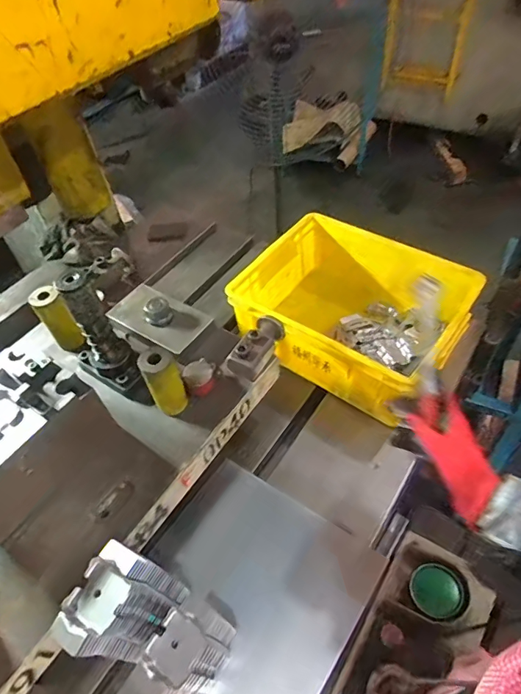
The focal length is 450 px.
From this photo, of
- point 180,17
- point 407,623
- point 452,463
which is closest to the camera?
point 180,17

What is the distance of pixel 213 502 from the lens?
651 mm

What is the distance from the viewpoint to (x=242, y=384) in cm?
62.0

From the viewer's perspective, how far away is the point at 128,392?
616 mm

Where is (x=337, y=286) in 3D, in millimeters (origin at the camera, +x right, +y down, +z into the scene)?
(157, -122, 918)

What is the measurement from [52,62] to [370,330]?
70.6 centimetres

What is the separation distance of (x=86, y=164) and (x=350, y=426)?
0.535 meters

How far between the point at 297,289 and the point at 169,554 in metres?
0.519

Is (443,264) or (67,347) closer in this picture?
(67,347)

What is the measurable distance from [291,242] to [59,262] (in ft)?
1.519

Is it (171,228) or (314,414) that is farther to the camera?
(171,228)

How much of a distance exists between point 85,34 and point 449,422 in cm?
45.9

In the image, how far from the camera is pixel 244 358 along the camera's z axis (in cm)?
60.0

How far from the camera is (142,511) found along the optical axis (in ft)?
1.711

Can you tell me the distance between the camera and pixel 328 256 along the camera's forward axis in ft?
2.899

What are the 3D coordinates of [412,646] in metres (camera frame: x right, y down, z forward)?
(0.209, 0.413, 0.613)

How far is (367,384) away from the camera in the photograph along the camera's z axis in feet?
2.196

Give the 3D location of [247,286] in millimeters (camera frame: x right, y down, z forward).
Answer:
(-23, -105, 777)

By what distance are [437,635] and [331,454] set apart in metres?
0.281

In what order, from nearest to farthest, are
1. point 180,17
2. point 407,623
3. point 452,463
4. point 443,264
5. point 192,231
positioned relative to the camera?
point 180,17 → point 452,463 → point 407,623 → point 443,264 → point 192,231

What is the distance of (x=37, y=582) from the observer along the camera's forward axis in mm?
473

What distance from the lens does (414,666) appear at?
600 mm

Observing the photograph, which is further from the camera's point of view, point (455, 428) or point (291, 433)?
point (291, 433)
